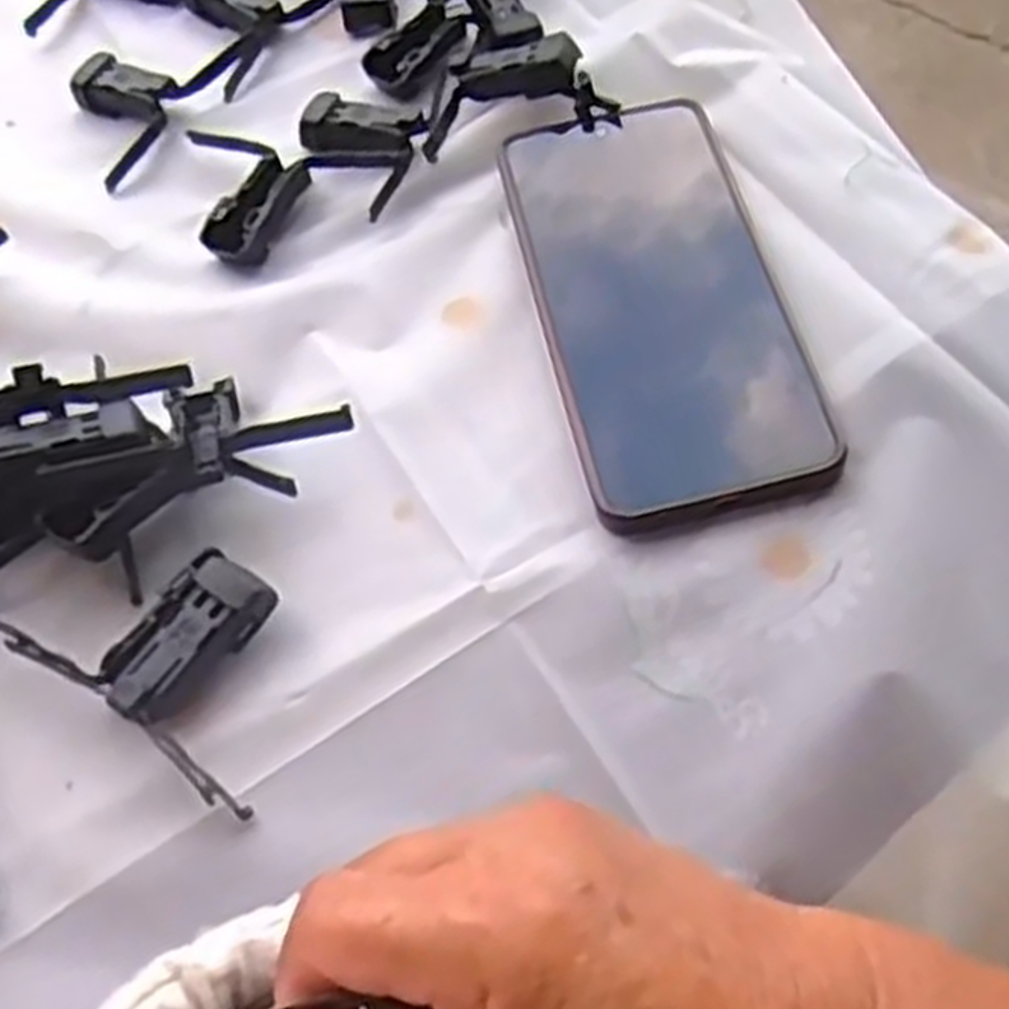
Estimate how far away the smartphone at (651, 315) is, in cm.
40.3
